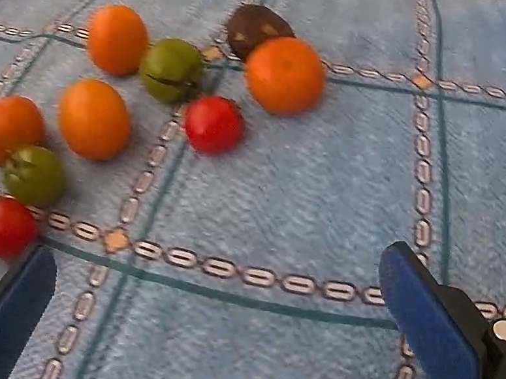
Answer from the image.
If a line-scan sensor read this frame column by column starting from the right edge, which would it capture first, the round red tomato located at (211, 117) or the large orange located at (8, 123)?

The round red tomato

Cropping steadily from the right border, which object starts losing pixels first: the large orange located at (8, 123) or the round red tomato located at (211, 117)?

The round red tomato

